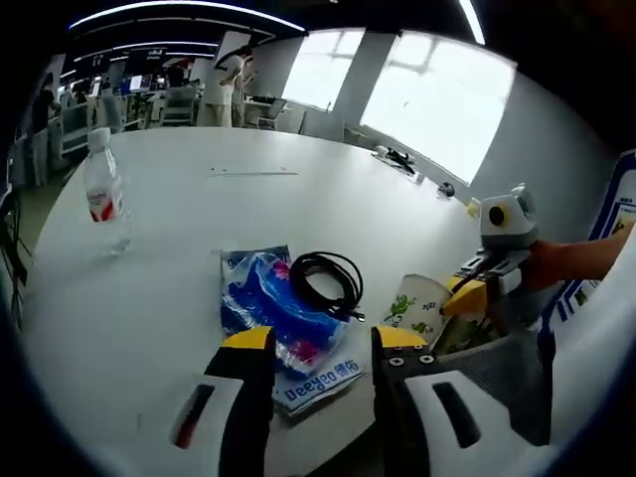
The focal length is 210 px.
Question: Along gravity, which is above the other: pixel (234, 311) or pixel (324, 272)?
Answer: Pixel (234, 311).

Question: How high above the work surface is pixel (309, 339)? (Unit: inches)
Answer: About 1.1 inches.

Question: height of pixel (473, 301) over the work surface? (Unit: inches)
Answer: About 5.5 inches.

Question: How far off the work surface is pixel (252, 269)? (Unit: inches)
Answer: About 1.7 inches.

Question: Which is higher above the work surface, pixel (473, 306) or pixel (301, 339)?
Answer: Pixel (473, 306).

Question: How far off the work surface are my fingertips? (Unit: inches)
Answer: About 4.6 inches.

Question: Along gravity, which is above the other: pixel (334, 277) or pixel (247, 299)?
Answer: Pixel (247, 299).

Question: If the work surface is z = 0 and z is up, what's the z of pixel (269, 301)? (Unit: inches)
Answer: About 1.3 inches.

